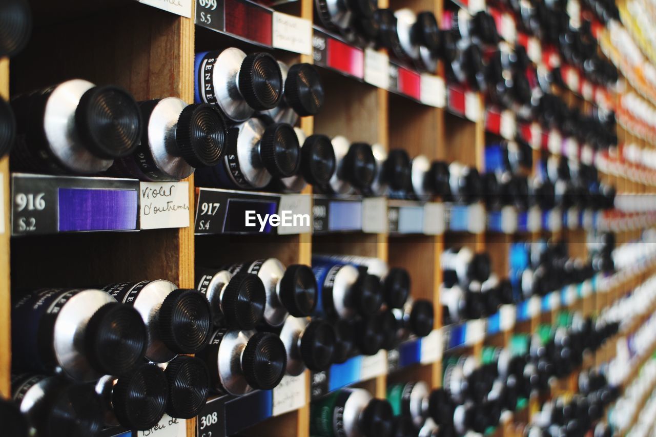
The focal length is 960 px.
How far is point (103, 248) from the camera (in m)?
0.38
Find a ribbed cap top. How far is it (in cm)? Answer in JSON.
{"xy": [115, 339], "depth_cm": 29.9}
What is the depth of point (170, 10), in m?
0.35
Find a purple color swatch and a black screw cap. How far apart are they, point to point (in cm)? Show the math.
Purple color swatch: pixel (97, 209), depth ≈ 31.9 cm
Black screw cap: pixel (108, 122), depth ≈ 30.0 cm
Offset in the image plane ≈ 2.8 cm
Depth offset = 31.9 − 30.0 = 1.9 cm
Distance = √(offset in the image plane² + depth offset²) = √(2.8² + 1.9²) = 3.4 cm
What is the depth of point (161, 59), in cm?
35.9
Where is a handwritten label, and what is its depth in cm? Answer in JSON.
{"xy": [164, 205], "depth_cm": 34.6}
